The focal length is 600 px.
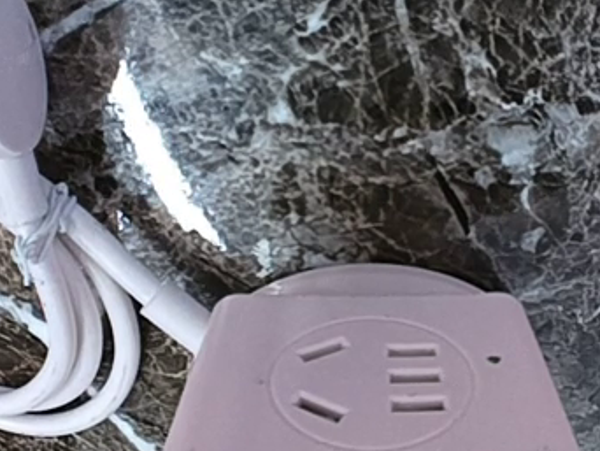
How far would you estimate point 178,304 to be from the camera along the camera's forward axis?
0.430ft

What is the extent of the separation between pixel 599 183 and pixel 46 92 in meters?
0.13

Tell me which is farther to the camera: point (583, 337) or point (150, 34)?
point (583, 337)

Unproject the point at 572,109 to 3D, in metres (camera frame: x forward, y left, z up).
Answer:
(0.120, -0.059, 0.025)

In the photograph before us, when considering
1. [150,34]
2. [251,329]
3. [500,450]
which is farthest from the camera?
[150,34]

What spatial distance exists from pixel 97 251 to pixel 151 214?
1.8 centimetres

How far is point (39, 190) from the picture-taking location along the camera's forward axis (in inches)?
4.62

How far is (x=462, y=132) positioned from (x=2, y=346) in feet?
0.47

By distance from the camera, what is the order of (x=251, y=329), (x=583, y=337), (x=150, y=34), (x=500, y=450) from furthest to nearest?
(x=583, y=337) > (x=150, y=34) > (x=251, y=329) > (x=500, y=450)

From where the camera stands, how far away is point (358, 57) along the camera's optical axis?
12.0cm

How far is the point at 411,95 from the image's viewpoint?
0.12 metres

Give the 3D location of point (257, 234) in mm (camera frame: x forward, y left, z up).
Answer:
(140, 10, -2)

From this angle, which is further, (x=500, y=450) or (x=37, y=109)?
(x=37, y=109)

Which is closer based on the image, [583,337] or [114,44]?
[114,44]

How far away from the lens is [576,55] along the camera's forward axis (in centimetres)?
11.5

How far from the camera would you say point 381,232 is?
137mm

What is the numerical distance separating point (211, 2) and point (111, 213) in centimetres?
5.6

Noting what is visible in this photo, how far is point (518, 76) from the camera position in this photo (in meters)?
0.12

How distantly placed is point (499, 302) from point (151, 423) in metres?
0.12

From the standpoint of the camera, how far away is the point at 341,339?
0.315ft

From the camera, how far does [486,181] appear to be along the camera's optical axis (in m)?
0.13

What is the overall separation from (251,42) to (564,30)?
0.07m

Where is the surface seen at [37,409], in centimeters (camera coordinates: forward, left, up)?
(16.2, 7.8, -5.4)
